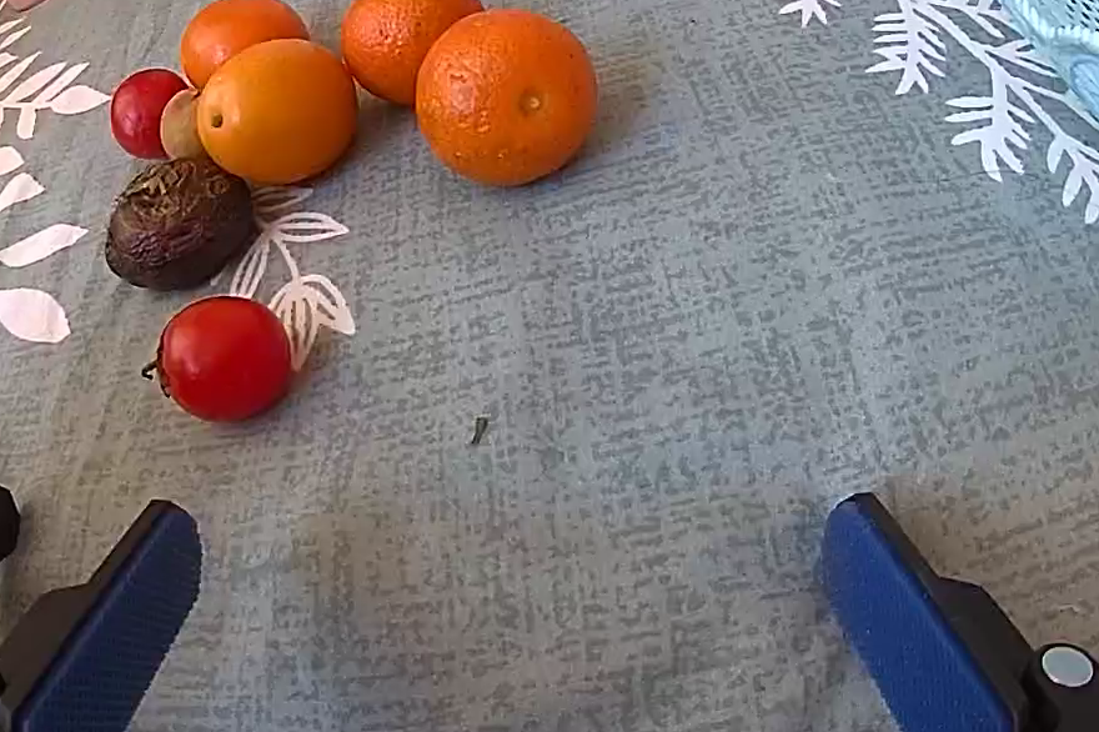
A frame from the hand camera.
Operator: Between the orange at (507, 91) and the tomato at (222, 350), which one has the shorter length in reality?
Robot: tomato
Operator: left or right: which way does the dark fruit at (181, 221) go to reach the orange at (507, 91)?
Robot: right
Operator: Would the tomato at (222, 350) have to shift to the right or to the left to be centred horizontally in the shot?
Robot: right
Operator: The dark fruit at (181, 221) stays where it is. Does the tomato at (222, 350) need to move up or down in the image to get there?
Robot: up
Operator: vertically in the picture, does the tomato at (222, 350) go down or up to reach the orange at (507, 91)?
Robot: up
